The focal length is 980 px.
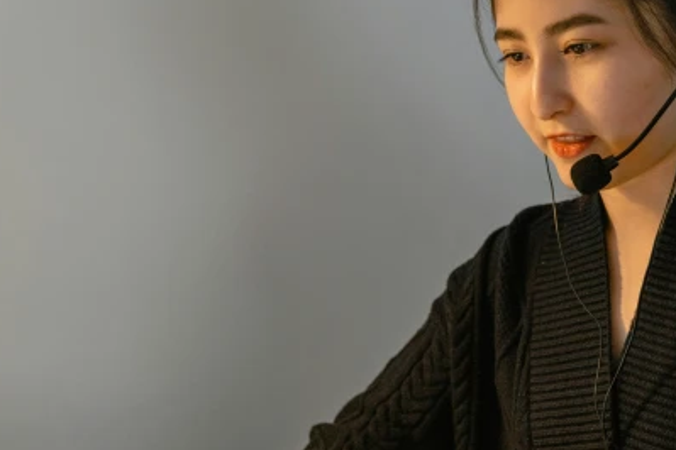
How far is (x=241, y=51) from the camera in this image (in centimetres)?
146

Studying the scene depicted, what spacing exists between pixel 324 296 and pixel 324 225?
11cm

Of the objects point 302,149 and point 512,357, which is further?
point 302,149

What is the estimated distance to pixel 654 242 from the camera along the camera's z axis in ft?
2.77

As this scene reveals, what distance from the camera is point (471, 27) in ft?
5.65

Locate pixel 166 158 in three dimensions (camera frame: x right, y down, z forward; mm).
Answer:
(-240, -93, 1395)

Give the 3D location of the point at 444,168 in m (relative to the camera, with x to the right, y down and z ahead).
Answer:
(0.18, -0.09, 1.67)

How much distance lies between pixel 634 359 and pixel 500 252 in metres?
0.22

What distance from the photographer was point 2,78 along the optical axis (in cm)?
128

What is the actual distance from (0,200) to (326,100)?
0.51 metres

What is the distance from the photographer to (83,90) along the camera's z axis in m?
1.34

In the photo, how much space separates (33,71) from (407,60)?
61 centimetres

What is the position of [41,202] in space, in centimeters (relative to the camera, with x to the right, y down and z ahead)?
(-39, -3, 131)

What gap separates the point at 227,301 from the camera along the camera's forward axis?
144cm

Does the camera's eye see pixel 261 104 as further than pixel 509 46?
Yes

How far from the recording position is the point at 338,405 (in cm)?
154

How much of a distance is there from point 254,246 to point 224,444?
297 mm

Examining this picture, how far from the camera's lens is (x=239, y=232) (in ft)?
4.75

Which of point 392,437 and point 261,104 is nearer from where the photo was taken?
point 392,437

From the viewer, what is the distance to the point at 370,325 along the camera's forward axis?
1.58 meters

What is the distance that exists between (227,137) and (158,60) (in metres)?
0.15
